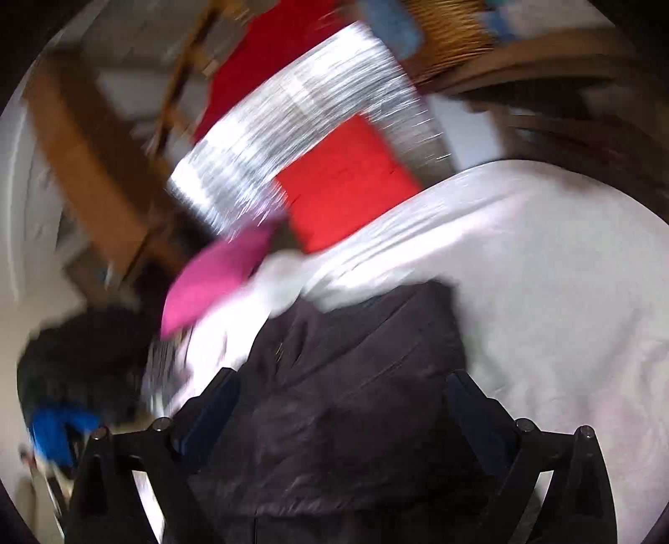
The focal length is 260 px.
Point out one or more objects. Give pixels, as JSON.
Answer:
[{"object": "jacket", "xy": [356, 398]}]

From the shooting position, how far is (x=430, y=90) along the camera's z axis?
2.111 ft

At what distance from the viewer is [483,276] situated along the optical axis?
27.7cm

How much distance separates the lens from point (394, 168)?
68.6 cm

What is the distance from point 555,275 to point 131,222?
125.0 cm

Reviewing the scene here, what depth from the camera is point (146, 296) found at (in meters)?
0.85

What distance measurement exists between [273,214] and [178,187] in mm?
457

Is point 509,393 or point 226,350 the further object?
point 226,350

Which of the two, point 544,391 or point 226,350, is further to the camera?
point 226,350

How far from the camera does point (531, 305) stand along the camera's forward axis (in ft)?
0.69

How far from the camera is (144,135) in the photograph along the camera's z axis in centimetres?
83.8

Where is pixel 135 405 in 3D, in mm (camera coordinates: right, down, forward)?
(-645, 354, 567)

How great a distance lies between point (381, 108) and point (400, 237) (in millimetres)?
589

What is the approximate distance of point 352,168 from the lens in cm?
72.4

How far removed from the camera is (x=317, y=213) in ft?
2.52

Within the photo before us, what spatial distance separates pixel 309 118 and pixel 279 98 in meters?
0.14

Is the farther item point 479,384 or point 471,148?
point 471,148

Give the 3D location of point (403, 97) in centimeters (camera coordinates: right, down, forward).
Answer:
(22.2, -67.4, 67.4)
